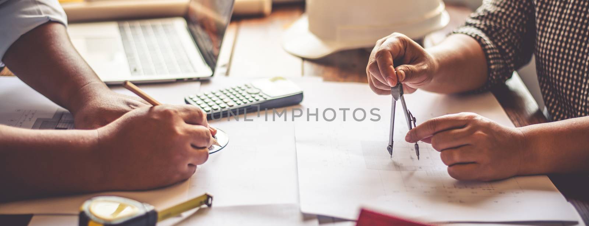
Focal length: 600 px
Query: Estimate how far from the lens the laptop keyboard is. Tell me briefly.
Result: 102.1 cm from the camera.
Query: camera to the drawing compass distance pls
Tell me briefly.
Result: Approximately 71.9 cm.
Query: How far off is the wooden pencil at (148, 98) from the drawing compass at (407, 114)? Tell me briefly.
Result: About 30.9 cm.
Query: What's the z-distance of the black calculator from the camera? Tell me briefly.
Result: 84.8 cm, roughly.
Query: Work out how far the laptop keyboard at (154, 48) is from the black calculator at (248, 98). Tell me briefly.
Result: 26.1 cm
